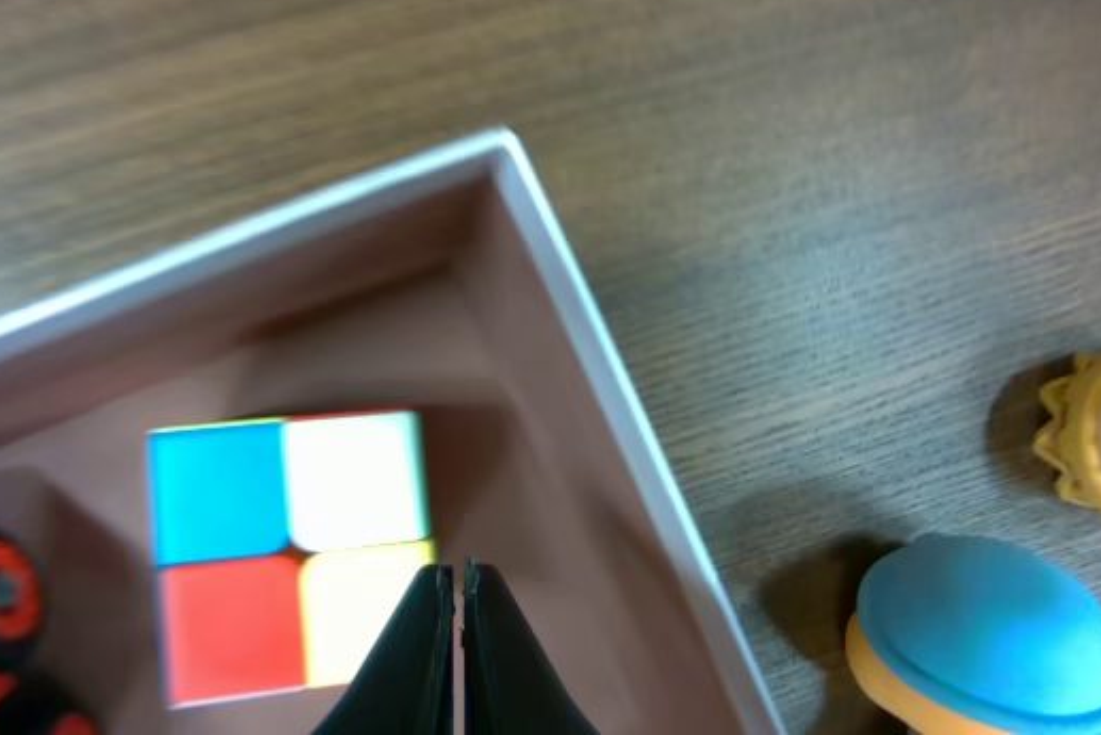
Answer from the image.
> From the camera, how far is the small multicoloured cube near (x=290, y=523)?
I'd say 13.0 centimeters.
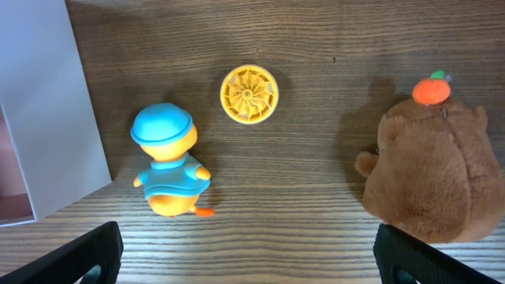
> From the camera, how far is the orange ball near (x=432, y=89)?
I'd say 19.1 centimeters.
